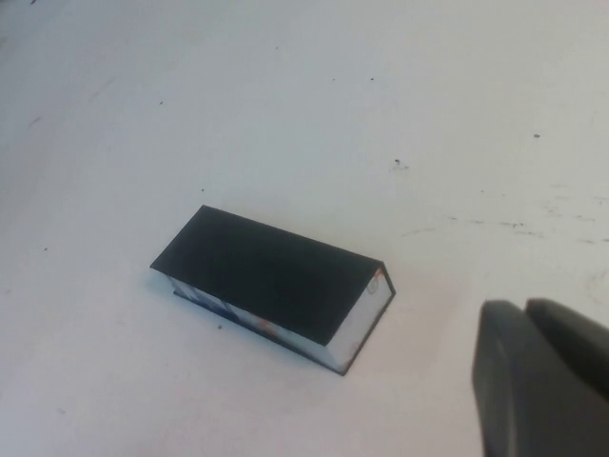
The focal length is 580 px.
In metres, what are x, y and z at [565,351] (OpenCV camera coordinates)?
(0.043, 0.018, 0.095)

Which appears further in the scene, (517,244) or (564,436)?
(517,244)

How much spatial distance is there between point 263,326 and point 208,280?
56 mm

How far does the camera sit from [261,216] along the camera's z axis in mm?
496

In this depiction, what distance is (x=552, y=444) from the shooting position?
6.4 centimetres

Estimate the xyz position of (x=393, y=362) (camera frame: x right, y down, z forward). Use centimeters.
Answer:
(5.9, 7.8, 37.3)

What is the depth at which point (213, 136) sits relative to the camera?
1.961ft

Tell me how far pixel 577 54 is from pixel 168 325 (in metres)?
0.40

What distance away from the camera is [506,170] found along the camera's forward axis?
1.432 ft

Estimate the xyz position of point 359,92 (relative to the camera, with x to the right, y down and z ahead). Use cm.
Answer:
(5.5, -14.4, 56.2)

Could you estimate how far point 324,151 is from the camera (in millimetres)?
524

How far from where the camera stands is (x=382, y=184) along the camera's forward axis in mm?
475

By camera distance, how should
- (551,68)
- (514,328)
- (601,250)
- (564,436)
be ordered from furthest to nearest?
(551,68), (601,250), (514,328), (564,436)

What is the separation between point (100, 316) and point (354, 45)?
1.231 ft

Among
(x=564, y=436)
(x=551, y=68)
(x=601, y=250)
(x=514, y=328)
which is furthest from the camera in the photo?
(x=551, y=68)

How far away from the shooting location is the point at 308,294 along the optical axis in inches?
14.67

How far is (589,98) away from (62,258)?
0.48 m

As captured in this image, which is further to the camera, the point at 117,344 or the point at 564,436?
the point at 117,344

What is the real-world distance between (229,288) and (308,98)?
26.1 cm

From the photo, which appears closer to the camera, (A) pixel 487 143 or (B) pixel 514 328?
(B) pixel 514 328

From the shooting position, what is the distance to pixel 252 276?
1.308 feet

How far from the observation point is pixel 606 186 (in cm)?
39.5

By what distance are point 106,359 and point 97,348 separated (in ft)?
0.05
